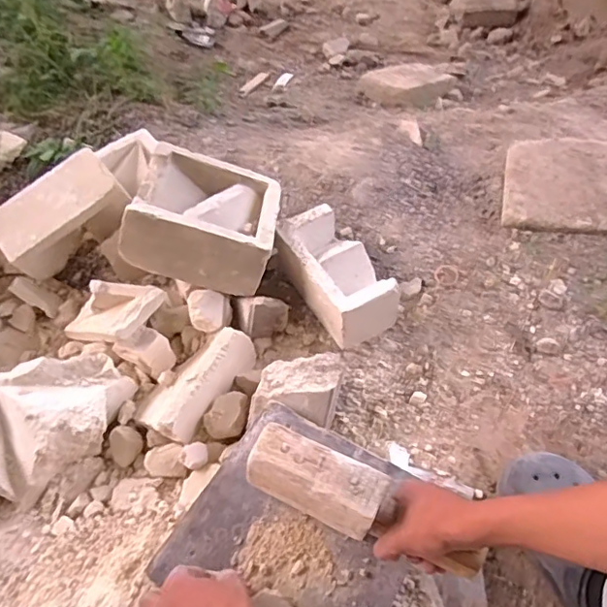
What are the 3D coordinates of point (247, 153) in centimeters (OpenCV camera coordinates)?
(-10.5, -28.8, 109.5)

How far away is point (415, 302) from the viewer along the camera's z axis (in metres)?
0.849

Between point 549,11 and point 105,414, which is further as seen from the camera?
point 549,11

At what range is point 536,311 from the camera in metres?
0.814

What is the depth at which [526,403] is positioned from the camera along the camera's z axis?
728 mm

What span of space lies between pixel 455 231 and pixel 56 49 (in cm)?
98.0

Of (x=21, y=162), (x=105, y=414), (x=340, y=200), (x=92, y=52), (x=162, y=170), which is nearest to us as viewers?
(x=105, y=414)

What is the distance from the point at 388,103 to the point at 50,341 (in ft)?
3.162

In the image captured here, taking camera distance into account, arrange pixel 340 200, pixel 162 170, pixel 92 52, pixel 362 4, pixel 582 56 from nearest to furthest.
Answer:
pixel 162 170 < pixel 340 200 < pixel 92 52 < pixel 582 56 < pixel 362 4

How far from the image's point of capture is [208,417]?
0.728m

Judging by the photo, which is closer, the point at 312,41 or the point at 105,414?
the point at 105,414

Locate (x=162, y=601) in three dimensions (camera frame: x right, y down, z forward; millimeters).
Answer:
(-126, 267, 484)

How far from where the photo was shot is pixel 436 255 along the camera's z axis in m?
0.899

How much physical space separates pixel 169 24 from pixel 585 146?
136.6cm

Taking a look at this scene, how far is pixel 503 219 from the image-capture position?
906 mm

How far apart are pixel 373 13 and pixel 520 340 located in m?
1.459

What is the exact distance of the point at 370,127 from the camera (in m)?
1.178

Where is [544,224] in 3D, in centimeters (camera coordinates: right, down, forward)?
(39.4, -12.8, 87.7)

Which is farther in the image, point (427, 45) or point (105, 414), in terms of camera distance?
point (427, 45)

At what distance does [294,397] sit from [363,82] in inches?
43.59

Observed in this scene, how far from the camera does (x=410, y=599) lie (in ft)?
1.907

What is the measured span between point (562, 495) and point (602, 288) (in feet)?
1.691

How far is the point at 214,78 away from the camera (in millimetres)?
1608
